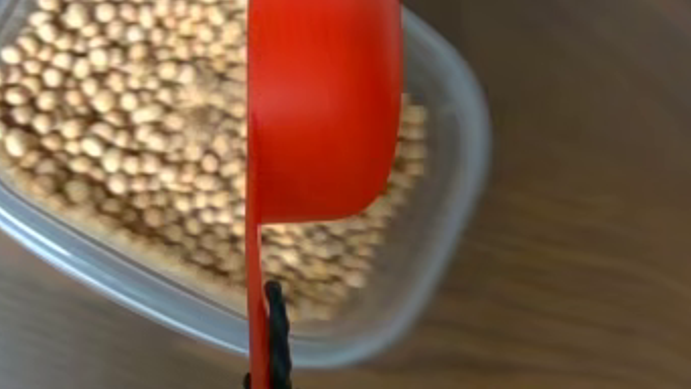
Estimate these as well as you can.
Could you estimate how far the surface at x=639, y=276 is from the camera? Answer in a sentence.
I'd estimate 34.5 cm.

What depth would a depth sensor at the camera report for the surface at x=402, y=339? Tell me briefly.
Looks like 29.5 cm.

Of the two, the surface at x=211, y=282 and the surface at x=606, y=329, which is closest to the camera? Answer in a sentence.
The closer one is the surface at x=211, y=282.

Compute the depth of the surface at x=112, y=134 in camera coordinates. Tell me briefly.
Roughly 20.2 cm from the viewpoint.

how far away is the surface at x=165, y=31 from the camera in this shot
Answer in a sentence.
It's 21.0 cm away.

